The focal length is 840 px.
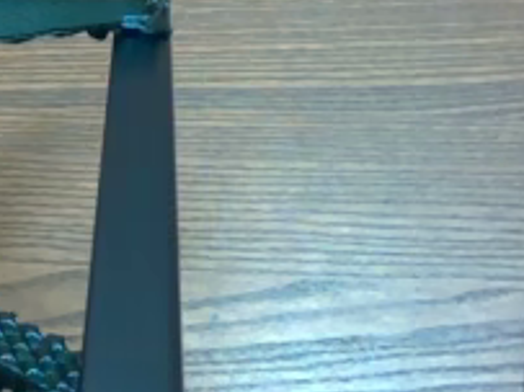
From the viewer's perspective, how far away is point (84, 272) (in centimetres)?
36.8

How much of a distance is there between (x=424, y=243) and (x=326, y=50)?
0.104m

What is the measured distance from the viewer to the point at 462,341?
1.203 feet

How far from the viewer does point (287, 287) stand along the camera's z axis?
371mm

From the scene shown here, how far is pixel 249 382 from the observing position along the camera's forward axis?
0.354 m

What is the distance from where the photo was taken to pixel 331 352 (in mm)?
361

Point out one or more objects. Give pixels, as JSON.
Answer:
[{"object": "phone", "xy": [137, 191]}]

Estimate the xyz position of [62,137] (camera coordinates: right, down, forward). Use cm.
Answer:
(-9.5, -2.8, 39.3)

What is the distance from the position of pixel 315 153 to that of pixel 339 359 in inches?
3.66

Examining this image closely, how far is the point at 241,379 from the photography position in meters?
0.355

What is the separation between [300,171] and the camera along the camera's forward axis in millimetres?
392

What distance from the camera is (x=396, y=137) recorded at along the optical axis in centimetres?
40.0

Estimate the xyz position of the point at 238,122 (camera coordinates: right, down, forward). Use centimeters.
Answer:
(-1.2, -3.5, 40.0)

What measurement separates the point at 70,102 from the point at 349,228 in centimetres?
14.3

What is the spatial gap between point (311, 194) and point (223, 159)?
0.042 m

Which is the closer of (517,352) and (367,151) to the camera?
(517,352)
